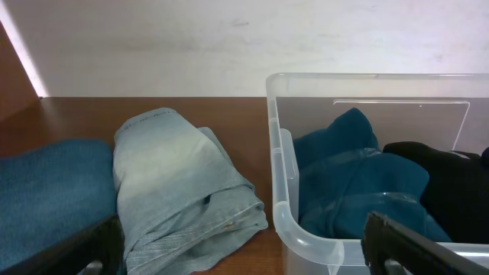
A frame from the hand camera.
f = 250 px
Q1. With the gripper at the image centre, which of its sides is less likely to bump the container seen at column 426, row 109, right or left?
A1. Left

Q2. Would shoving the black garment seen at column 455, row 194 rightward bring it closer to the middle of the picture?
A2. No

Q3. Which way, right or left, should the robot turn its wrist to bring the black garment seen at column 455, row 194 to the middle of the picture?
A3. Right

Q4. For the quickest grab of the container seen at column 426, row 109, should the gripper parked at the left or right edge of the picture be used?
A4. Right

